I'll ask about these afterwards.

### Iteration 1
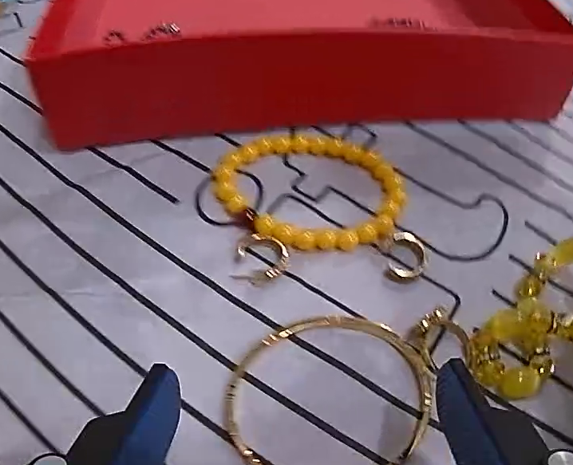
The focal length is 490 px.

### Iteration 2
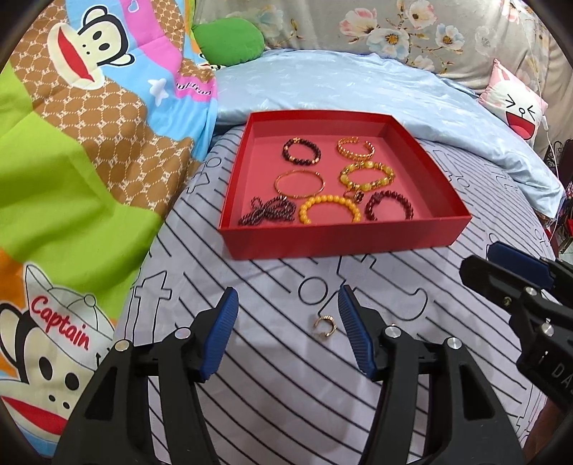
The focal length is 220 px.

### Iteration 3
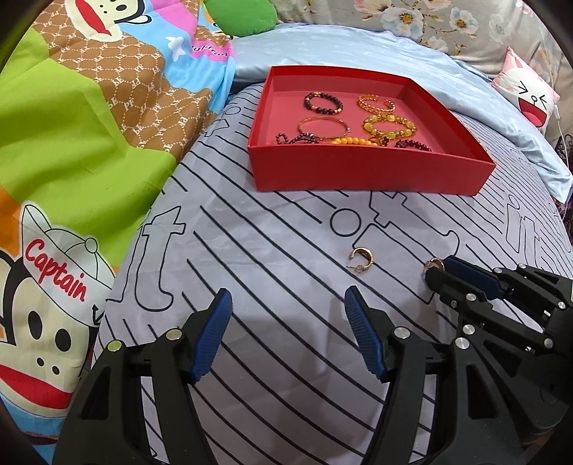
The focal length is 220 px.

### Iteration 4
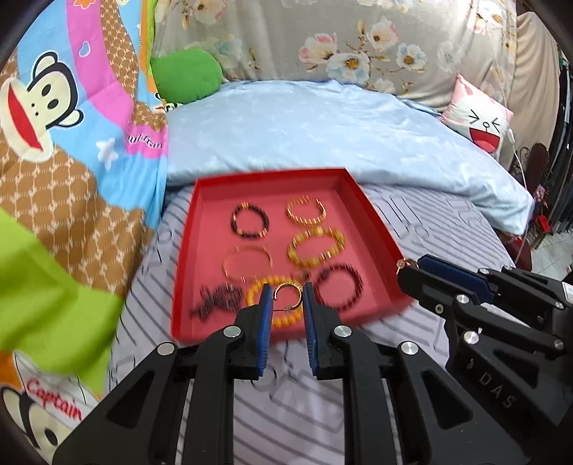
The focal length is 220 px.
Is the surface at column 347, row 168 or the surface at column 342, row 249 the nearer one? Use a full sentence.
For the surface at column 347, row 168 versus the surface at column 342, row 249, closer to the camera is the surface at column 342, row 249.
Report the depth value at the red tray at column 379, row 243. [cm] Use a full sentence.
From the viewpoint of this photo, the red tray at column 379, row 243 is 26.5 centimeters away.
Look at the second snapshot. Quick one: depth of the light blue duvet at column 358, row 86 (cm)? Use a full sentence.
In camera coordinates, the light blue duvet at column 358, row 86 has a depth of 45.5 centimeters.
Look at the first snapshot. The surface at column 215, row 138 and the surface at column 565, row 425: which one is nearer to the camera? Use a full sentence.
Weighing the surface at column 215, row 138 against the surface at column 565, row 425 for camera distance, the nearer is the surface at column 565, row 425.
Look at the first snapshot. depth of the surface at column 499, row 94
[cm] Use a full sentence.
The range from the camera to the surface at column 499, row 94 is 20.5 centimeters.
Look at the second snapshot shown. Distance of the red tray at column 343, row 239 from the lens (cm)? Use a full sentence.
From the lens, the red tray at column 343, row 239 is about 18.5 centimeters away.
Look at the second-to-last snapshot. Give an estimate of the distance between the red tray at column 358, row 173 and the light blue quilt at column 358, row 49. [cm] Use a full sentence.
Going straight from the red tray at column 358, row 173 to the light blue quilt at column 358, row 49 covers 52.9 centimeters.
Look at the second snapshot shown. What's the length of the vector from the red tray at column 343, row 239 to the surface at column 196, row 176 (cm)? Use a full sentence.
From the red tray at column 343, row 239 to the surface at column 196, row 176 it is 23.3 centimeters.
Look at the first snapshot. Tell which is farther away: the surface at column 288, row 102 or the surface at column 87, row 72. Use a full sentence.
In terms of distance to the camera, between the surface at column 288, row 102 and the surface at column 87, row 72 the larger belongs to the surface at column 288, row 102.
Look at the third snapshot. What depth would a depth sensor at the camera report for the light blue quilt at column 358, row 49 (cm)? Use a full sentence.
Seen from the camera, the light blue quilt at column 358, row 49 lies at a depth of 42.0 centimeters.
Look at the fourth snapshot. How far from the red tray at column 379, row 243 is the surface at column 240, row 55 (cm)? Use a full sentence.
The Euclidean distance from the surface at column 240, row 55 to the red tray at column 379, row 243 measures 103.4 centimeters.
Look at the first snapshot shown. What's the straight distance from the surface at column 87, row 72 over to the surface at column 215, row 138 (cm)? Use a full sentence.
The real-world distance between the surface at column 87, row 72 and the surface at column 215, row 138 is approximately 6.1 centimeters.
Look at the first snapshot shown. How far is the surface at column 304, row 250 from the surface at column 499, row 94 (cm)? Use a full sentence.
The real-world distance between the surface at column 304, row 250 and the surface at column 499, row 94 is approximately 11.9 centimeters.
